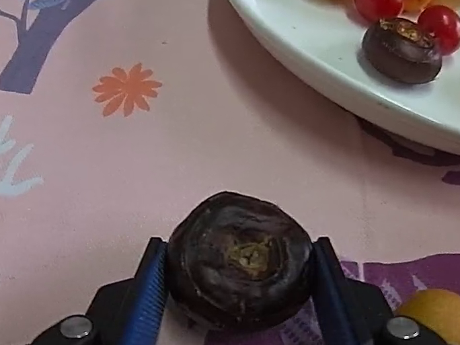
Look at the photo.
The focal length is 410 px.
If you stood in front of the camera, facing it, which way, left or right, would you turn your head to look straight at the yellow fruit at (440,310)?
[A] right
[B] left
[B] left
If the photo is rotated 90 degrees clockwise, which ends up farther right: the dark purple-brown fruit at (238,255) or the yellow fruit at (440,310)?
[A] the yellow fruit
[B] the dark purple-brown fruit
[B] the dark purple-brown fruit
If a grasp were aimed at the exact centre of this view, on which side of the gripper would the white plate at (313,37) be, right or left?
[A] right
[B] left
[A] right
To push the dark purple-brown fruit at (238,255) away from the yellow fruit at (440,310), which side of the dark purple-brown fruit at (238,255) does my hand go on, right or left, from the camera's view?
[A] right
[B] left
[A] right
